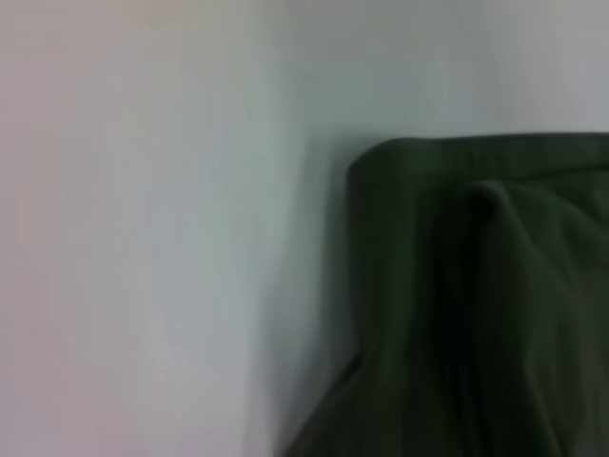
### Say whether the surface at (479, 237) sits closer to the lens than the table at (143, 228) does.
No

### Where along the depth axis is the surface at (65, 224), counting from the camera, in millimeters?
About 167mm

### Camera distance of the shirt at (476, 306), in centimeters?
About 20.4cm

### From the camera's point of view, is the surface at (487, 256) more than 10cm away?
Yes

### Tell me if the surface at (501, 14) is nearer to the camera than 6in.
No

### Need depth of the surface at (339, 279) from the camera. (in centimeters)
About 20.4cm

